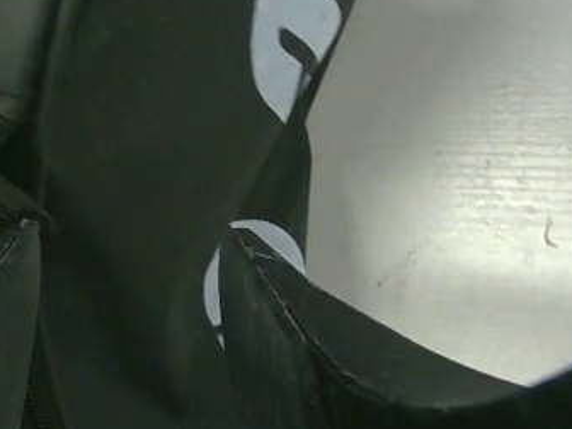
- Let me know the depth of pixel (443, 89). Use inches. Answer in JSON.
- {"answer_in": 12.2}
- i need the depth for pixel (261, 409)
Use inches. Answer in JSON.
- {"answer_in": 4.0}
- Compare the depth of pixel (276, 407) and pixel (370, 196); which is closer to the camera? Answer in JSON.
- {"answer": "pixel (276, 407)"}
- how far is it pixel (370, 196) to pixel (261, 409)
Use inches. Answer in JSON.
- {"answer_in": 8.7}
